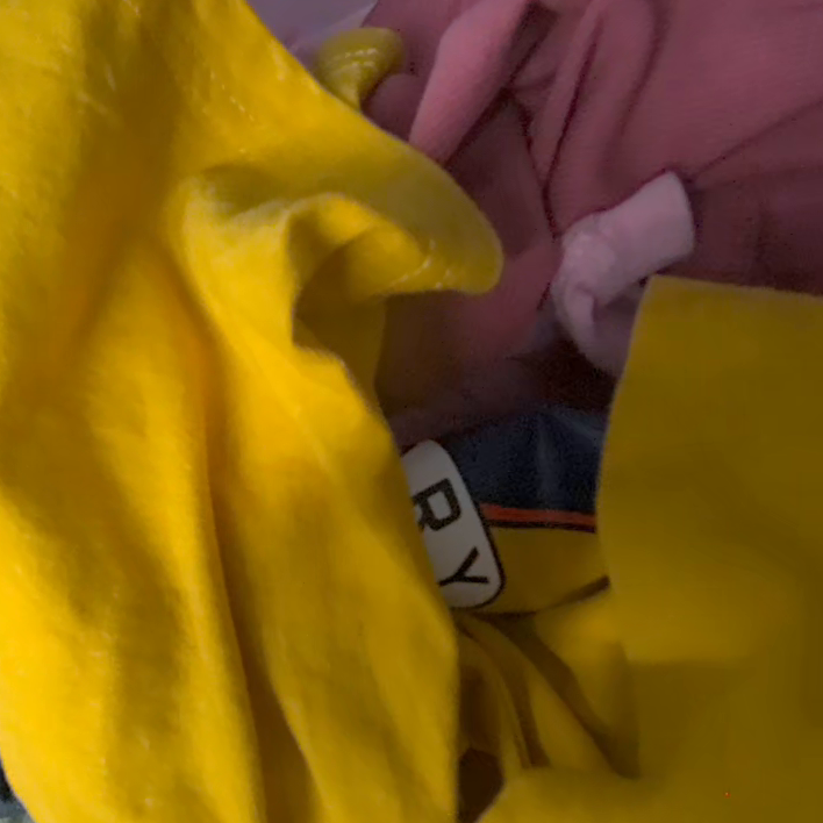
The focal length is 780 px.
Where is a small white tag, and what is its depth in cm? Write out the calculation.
Position in the image: (462, 553)
Edges: (421, 442), (480, 605)
Size in the image = √((480 − 421)² + (605 − 442)²) = 173 px
Actual size ≈ 3.3 cm
Depth = focal length × actual size ÷ size in the image = 780 × 3.3 ÷ 173 = 14.9 cm
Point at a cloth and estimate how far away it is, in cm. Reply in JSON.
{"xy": [725, 26], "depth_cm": 16.0}
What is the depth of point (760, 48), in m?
0.157
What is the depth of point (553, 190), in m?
0.172
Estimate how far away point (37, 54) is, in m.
0.142
